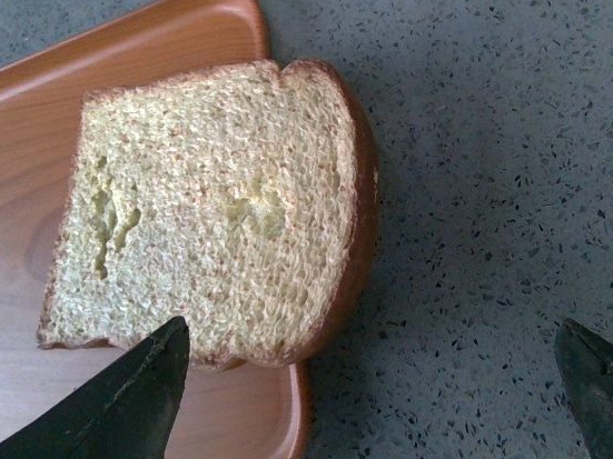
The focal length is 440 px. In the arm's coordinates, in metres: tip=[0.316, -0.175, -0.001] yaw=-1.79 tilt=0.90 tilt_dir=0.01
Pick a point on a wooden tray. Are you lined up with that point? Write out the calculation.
Wooden tray: pixel (238, 437)
Where the gripper would land, going straight down: (404, 352)
Error right in the image ≈ -0.062 m
Error up in the image ≈ -0.030 m
Image right, in the arm's axes = (cos(yaw), sin(yaw)) = (cos(-1.79), sin(-1.79)) = (-0.217, -0.976)
Image up, in the arm's axes = (-sin(yaw), cos(yaw)) = (0.976, -0.217)
Move = error right × image right + error up × image up = -0.062 × (-0.217, -0.976) + (-0.030) × (0.976, -0.217) = (-0.016, 0.067) m
Goal = tip + move = (0.316, -0.175) + (-0.016, 0.067) = (0.300, -0.108) m
Distance to move = √((-0.016)² + 0.067²) = 0.069 m
Lined up (within 0.02 m)? 0.069 ≥ 0.02, so no
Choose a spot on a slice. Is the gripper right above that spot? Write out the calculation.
Slice: pixel (220, 207)
Where the gripper would land, going straight down: (404, 352)
Error right in the image ≈ -0.053 m
Error up in the image ≈ 0.044 m
Image right, in the arm's axes = (cos(yaw), sin(yaw)) = (cos(-1.79), sin(-1.79)) = (-0.217, -0.976)
Image up, in the arm's axes = (-sin(yaw), cos(yaw)) = (0.976, -0.217)
Move = error right × image right + error up × image up = -0.053 × (-0.217, -0.976) + 0.044 × (0.976, -0.217) = (0.054, 0.042) m
Goal = tip + move = (0.316, -0.175) + (0.054, 0.042) = (0.370, -0.133) m
Distance to move = √(0.054² + 0.042²) = 0.068 m
Lined up (within 0.02 m)? 0.068 ≥ 0.02, so no
